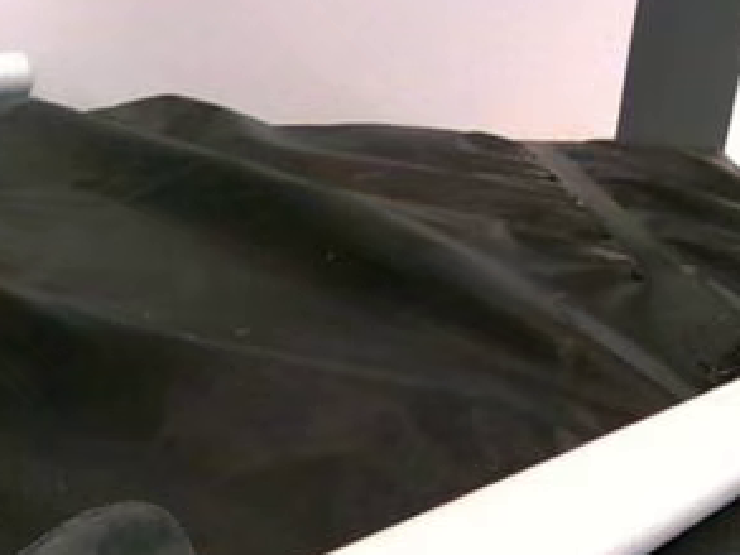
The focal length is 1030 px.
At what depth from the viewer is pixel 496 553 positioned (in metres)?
0.152

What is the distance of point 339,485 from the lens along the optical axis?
180 mm

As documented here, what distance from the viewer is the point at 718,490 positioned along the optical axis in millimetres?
175

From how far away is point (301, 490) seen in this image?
0.178 metres

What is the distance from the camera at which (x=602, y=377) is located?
21.1 cm

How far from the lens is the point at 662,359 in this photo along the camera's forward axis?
0.220m

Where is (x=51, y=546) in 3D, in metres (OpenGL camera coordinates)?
(-0.026, -0.022, -0.084)

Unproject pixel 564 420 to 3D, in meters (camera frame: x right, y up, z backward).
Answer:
(0.038, -0.028, -0.201)

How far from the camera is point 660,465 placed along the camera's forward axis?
0.567ft

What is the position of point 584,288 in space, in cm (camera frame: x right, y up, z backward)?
(5.3, -0.3, -25.3)

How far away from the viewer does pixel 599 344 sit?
0.220 m

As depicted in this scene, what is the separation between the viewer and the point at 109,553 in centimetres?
8.4
